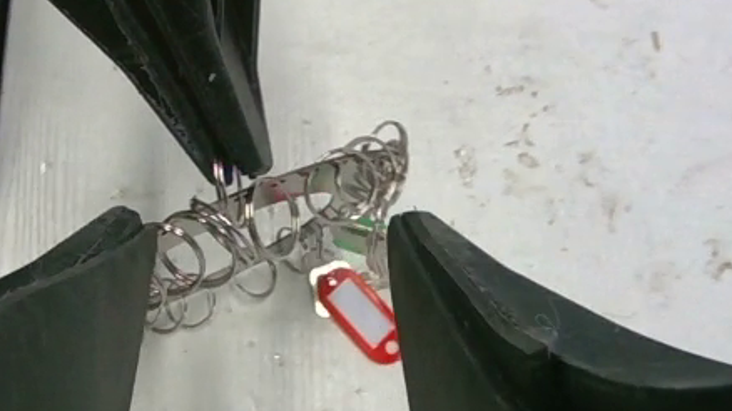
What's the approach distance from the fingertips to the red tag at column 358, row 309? around 67 mm
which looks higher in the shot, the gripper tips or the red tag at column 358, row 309 the gripper tips
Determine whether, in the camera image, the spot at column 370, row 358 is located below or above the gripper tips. below
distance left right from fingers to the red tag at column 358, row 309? 37 mm right
